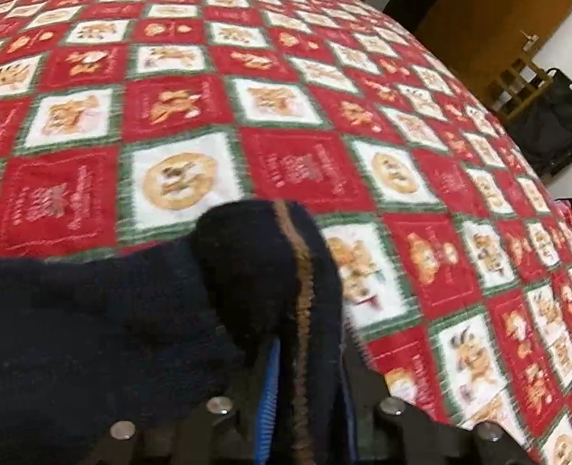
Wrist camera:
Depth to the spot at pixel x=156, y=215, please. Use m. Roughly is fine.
0.19 metres
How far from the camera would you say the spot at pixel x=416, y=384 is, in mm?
179 millimetres
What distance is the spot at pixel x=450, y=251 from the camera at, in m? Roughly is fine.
0.26 metres
